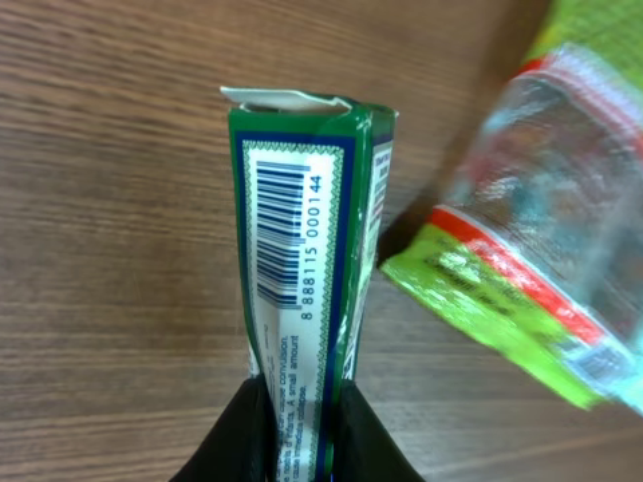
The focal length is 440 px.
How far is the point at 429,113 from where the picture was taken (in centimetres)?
17.4

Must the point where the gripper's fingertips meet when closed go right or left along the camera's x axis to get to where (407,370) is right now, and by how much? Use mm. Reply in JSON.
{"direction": "right", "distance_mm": 40}

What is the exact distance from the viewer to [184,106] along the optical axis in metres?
0.132

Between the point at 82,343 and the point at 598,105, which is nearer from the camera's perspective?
the point at 82,343

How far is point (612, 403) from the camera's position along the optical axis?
24.5cm

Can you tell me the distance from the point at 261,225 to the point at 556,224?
0.145 metres

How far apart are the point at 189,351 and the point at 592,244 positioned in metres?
0.162

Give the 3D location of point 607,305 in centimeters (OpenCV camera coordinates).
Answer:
(12.2, 2.8, 19.1)

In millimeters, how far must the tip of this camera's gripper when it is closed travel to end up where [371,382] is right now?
82

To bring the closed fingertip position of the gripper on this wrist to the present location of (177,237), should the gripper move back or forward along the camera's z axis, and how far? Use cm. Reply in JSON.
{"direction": "forward", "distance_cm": 3.9}

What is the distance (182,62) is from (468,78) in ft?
0.379

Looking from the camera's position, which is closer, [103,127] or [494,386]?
[103,127]

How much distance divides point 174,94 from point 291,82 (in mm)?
39

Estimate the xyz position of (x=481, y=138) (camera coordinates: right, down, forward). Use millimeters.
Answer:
(64, -41, 178)

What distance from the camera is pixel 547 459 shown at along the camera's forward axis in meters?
0.223

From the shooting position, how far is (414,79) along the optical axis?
0.170 metres

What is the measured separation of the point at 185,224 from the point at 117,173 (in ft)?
0.081

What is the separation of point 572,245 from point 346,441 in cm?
14.5

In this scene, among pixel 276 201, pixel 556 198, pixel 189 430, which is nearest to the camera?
pixel 276 201

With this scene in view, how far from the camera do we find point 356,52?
15.8 cm

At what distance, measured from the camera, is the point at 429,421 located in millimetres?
185

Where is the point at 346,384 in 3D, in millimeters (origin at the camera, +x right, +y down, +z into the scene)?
(5, 29, 87)

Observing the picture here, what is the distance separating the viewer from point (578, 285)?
7.04 inches

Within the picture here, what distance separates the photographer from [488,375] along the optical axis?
199mm

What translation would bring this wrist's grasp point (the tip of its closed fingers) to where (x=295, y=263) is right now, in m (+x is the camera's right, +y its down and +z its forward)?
(0.001, -0.031, -0.028)

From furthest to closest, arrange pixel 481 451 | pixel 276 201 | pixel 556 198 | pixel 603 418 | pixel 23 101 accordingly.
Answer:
pixel 603 418 → pixel 481 451 → pixel 556 198 → pixel 23 101 → pixel 276 201

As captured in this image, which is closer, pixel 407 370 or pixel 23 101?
pixel 23 101
